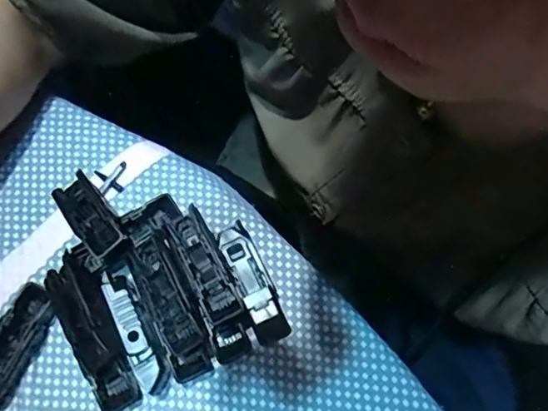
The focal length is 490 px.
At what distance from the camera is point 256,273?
266 mm

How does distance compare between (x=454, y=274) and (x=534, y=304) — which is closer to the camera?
(x=534, y=304)

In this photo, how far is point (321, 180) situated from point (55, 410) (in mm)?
203

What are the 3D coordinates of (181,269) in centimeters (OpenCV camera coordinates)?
(-4.8, 3.4, 25.5)

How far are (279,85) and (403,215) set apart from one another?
11.2 cm

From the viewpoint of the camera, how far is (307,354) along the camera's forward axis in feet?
0.861

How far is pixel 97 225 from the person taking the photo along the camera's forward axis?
0.270m

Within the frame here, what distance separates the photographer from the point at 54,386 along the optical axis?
0.262 metres

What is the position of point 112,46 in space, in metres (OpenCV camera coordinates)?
(-0.097, -0.096, 0.296)

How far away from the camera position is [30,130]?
303 millimetres

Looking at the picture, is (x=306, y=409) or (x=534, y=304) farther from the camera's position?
(x=306, y=409)

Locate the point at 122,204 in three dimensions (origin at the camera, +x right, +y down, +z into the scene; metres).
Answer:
(-0.090, -0.001, 0.292)

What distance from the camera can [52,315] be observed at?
271 mm

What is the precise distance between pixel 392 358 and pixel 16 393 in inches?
7.91

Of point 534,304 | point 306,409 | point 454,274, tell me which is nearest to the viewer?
point 534,304

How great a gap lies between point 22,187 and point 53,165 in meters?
0.022

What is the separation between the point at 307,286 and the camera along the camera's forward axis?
0.900 ft

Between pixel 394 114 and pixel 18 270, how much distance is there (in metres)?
0.233

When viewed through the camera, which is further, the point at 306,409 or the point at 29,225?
the point at 29,225

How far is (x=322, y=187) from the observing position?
0.324 metres

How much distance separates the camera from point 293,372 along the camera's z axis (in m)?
0.260

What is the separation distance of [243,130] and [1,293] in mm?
280

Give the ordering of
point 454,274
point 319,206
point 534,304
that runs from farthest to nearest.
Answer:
1. point 319,206
2. point 454,274
3. point 534,304
